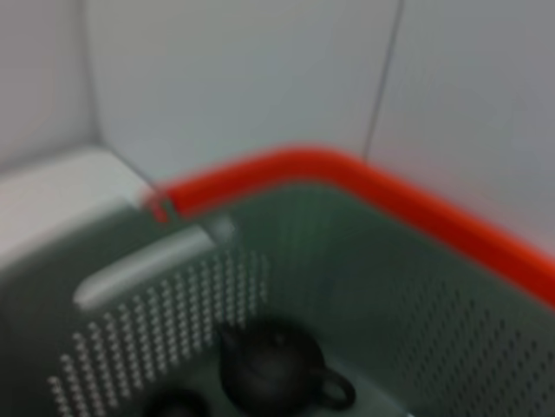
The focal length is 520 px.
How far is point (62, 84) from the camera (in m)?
0.626
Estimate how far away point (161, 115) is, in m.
0.553
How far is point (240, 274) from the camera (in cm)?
39.0
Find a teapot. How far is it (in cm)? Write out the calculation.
Position in the image: (273, 366)
Endpoints: (220, 374), (325, 360)
Apparent span = √((325 - 220)² + (374 - 360)²) = 106 px
Physical span ≈ 7.9 cm
Depth = focal length × physical span / apparent span = 520 × 7.9 / 106 = 38.8 cm
